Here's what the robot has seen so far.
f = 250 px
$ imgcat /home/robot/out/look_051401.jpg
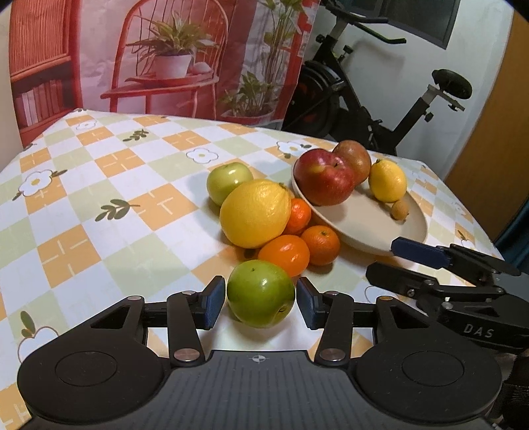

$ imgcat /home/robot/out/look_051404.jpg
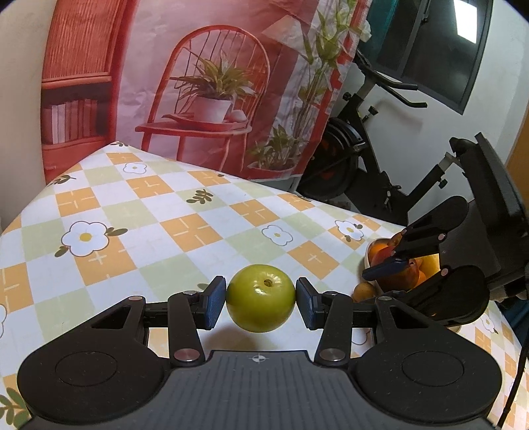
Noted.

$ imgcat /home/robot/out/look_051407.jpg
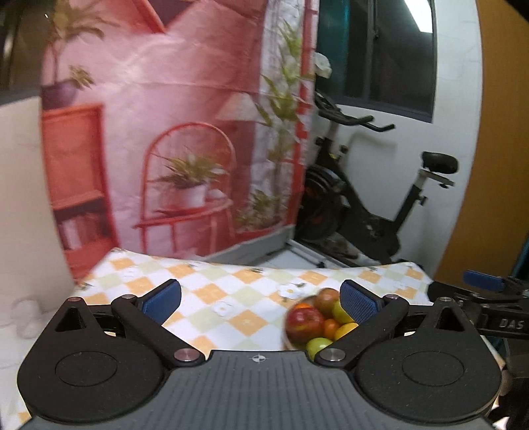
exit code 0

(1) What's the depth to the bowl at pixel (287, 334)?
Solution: 35.7 centimetres
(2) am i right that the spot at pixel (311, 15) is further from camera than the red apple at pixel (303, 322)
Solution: Yes
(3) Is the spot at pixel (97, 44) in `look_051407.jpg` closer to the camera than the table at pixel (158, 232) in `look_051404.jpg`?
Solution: No
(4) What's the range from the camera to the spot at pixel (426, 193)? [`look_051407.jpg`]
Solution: 114.5 centimetres
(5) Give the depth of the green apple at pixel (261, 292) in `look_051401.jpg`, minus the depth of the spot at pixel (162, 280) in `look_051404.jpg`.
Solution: -6.9 centimetres
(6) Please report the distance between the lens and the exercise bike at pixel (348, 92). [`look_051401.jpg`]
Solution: 102.8 centimetres
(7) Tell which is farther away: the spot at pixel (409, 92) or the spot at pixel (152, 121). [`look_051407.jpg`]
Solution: The spot at pixel (409, 92)
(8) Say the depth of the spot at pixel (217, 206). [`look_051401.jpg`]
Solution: 24.0 centimetres
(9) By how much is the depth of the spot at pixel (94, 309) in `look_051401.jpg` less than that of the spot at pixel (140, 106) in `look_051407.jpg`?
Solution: 48.2 centimetres
